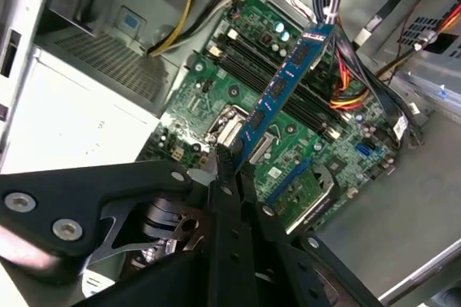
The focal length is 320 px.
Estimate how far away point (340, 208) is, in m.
0.406
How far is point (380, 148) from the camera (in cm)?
35.4
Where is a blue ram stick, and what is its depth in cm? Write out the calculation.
Position in the image: (309, 45)
Endpoints: (235, 159), (324, 24)
Apparent size = √((324 − 235)² + (159 − 24)²) = 162 px
True size ≈ 7.2 cm
Distance from the camera = focal length × true size ÷ apparent size = 320 × 7.2 ÷ 162 = 14.2 cm
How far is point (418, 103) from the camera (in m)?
0.344
